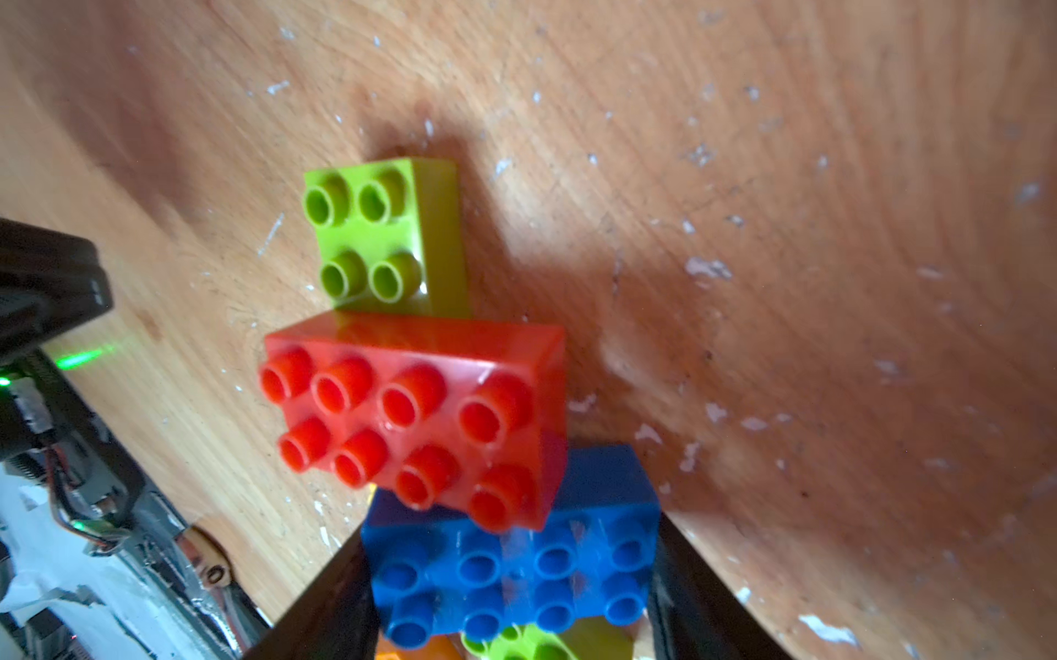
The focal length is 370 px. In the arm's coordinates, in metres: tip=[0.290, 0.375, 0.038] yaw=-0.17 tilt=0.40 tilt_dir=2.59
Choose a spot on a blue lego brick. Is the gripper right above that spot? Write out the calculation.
Blue lego brick: pixel (457, 578)
Going straight down, the gripper lands at: (520, 533)
Gap right in the picture ≈ -0.008 m
Gap up in the picture ≈ 0.002 m
Picture right, in the arm's axes = (cos(yaw), sin(yaw)) = (cos(-0.17), sin(-0.17)) = (0.986, -0.169)
Picture up, in the arm's axes = (-sin(yaw), cos(yaw)) = (0.169, 0.986)
Move = gap right × picture right + gap up × picture up = -0.008 × (0.986, -0.169) + 0.002 × (0.169, 0.986) = (-0.008, 0.003) m
Target = tip + move = (0.290, 0.375) + (-0.008, 0.003) = (0.282, 0.378) m
Distance to move = √((-0.008)² + 0.003²) = 0.009 m
Lined up (within 0.02 m)? 0.009 < 0.02, so yes
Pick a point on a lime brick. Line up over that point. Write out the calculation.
Lime brick: pixel (380, 209)
Going straight down, the gripper lands at: (520, 533)
Gap right in the picture ≈ -0.035 m
Gap up in the picture ≈ 0.074 m
Picture right, in the arm's axes = (cos(yaw), sin(yaw)) = (cos(-0.17), sin(-0.17)) = (0.986, -0.169)
Picture up, in the arm's axes = (-sin(yaw), cos(yaw)) = (0.169, 0.986)
Move = gap right × picture right + gap up × picture up = -0.035 × (0.986, -0.169) + 0.074 × (0.169, 0.986) = (-0.022, 0.079) m
Target = tip + move = (0.290, 0.375) + (-0.022, 0.079) = (0.268, 0.454) m
Distance to move = √((-0.022)² + 0.079²) = 0.082 m
Lined up before the move (within 0.02 m)? 0.082 ≥ 0.02, so no
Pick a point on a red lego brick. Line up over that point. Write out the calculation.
Red lego brick: pixel (424, 406)
Going straight down, the gripper lands at: (520, 533)
Gap right in the picture ≈ -0.011 m
Gap up in the picture ≈ 0.043 m
Picture right, in the arm's axes = (cos(yaw), sin(yaw)) = (cos(-0.17), sin(-0.17)) = (0.986, -0.169)
Picture up, in the arm's axes = (-sin(yaw), cos(yaw)) = (0.169, 0.986)
Move = gap right × picture right + gap up × picture up = -0.011 × (0.986, -0.169) + 0.043 × (0.169, 0.986) = (-0.004, 0.044) m
Target = tip + move = (0.290, 0.375) + (-0.004, 0.044) = (0.286, 0.419) m
Distance to move = √((-0.004)² + 0.044²) = 0.044 m
Lined up before the move (within 0.02 m)? 0.044 ≥ 0.02, so no
